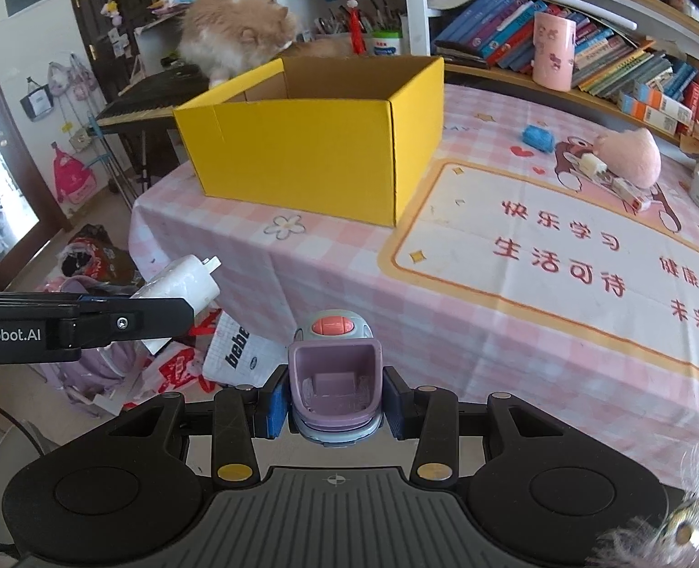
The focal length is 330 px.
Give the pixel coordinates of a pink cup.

<553, 51>

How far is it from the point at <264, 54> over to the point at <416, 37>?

roughly 33.1 cm

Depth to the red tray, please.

I can't answer that: there isn't a red tray in the photo.

